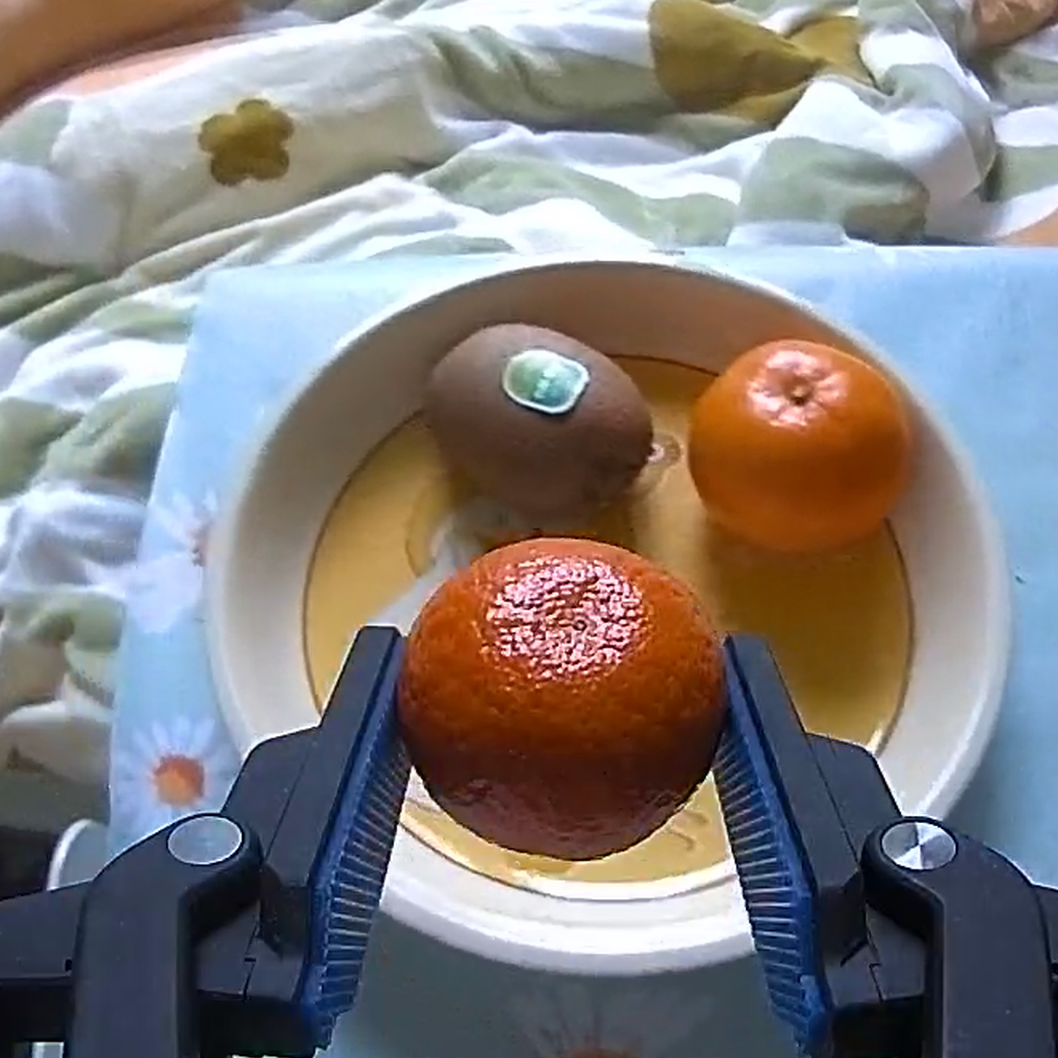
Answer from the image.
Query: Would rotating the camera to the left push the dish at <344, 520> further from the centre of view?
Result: no
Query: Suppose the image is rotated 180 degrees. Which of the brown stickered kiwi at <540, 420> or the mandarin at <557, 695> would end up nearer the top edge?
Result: the mandarin
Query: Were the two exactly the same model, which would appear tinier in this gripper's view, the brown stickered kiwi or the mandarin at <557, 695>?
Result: the brown stickered kiwi
